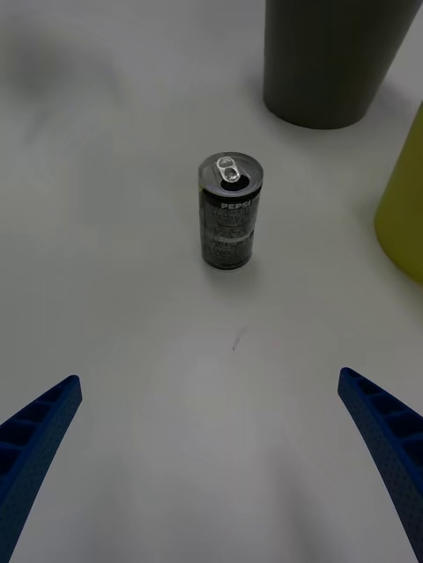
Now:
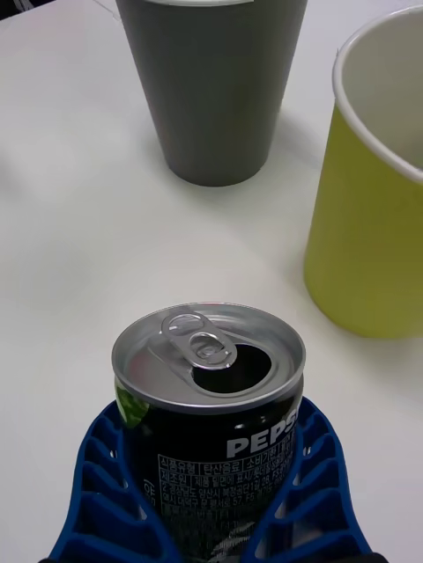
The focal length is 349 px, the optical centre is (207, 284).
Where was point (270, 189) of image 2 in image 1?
[359, 141]
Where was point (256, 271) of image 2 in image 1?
[327, 203]
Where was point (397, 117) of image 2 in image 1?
out of view
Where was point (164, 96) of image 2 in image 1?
[286, 9]
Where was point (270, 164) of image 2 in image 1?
[365, 121]
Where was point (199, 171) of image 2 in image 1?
[294, 106]
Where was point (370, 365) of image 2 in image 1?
out of view
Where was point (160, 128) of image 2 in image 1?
[270, 54]
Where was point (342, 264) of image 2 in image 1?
out of view
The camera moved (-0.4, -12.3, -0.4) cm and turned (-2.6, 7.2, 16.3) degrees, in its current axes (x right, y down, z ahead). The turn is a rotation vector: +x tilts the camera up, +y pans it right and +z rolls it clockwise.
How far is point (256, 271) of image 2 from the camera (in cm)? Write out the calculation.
Match in image 1: (327, 203)
Lens distortion: small
Without the rotation = (327, 203) rotated by (2.6, -7.2, -16.3) degrees = (253, 165)
Disparity in y = 165 - 271 = -106 px
Pixels from centre = 165 - 284 = -119 px
Depth = (focal length · move down - pixels from centre · move ahead) / disparity = (349 · (-12.3) - (-119) · (-0.4)) / (-106) = (-4292.7 - 47.6) / (-106) = -4340.3 / (-106) = 40.9 cm
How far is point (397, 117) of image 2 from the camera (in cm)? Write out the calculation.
Match in image 1: out of view, so can't triangulate
Depth by eye ≈ 31.5 cm
